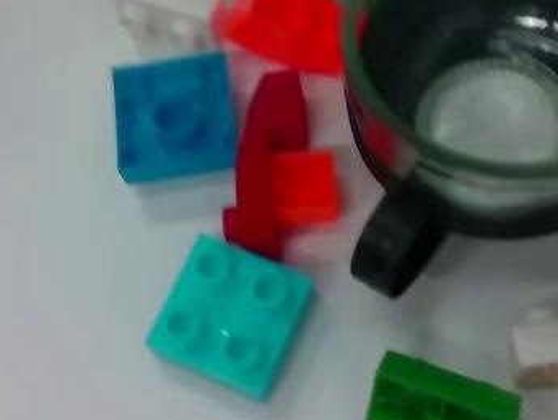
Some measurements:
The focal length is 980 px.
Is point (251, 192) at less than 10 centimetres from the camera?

no

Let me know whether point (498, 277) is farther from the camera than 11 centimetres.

yes

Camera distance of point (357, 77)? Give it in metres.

~0.214 metres

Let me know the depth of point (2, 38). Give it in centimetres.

~29.0 centimetres

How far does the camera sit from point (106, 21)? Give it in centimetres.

~28.8 centimetres

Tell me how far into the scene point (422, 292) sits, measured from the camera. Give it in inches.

~9.6 inches

